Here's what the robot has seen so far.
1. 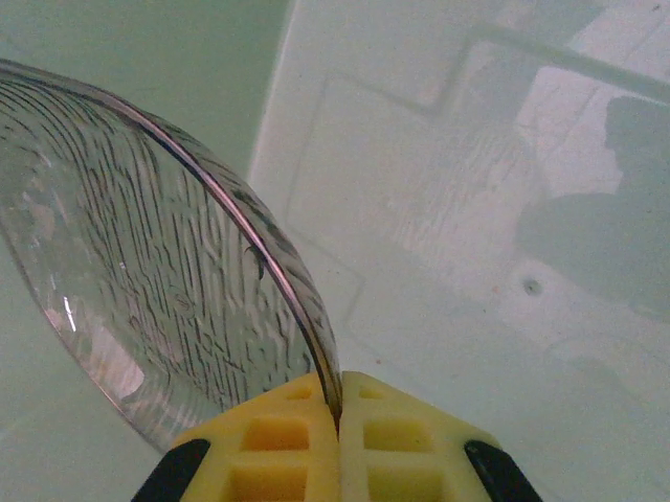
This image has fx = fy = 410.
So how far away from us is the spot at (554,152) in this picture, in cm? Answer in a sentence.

From the look of it, the spot at (554,152) is 14.1 cm from the camera.

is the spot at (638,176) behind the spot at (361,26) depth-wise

No.

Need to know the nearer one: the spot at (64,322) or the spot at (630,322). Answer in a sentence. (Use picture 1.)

In the comparison between the spot at (64,322) and the spot at (630,322), the closer to the camera is the spot at (630,322).

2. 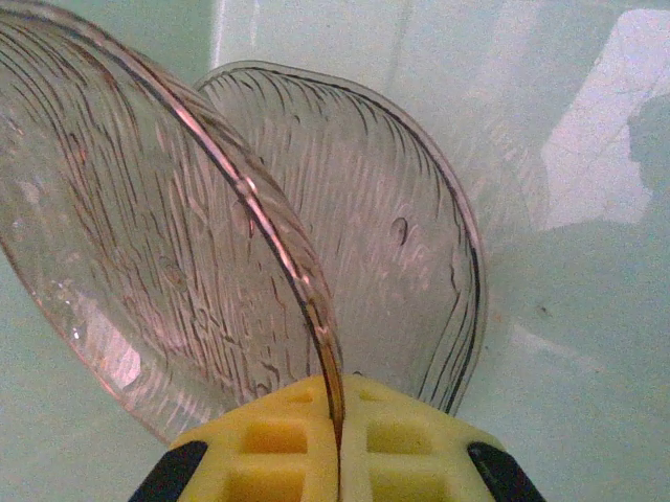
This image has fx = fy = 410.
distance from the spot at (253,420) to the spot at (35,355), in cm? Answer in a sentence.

Going straight from the spot at (253,420) to the spot at (35,355) covers 14.2 cm.

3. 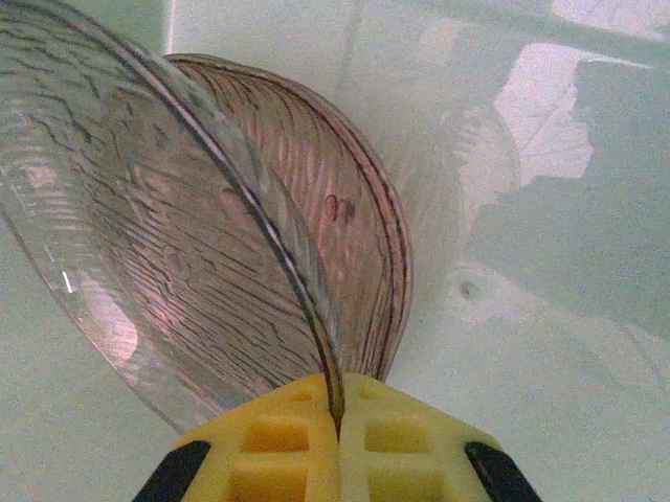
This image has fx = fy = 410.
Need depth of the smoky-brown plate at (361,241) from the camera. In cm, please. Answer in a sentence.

The range from the camera to the smoky-brown plate at (361,241) is 14.0 cm.

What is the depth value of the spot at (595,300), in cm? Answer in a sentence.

From the look of it, the spot at (595,300) is 11.2 cm from the camera.

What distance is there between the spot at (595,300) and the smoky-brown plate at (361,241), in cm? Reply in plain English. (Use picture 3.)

Straight-line distance, the spot at (595,300) to the smoky-brown plate at (361,241): 7.0 cm.

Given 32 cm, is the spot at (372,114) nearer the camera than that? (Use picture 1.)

Yes.

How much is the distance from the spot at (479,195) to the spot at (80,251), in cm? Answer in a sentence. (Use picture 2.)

In the real scene, the spot at (479,195) and the spot at (80,251) are separated by 13.7 cm, point to point.

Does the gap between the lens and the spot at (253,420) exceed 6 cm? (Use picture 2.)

Yes.

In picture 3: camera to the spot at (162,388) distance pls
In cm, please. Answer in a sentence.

Relative to the camera, the spot at (162,388) sits at a depth of 16.5 cm.

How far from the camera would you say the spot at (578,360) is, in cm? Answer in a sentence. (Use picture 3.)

The estimated depth of the spot at (578,360) from the camera is 11.9 cm.

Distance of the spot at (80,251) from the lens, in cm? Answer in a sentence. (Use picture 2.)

The camera depth at the spot at (80,251) is 14.7 cm.

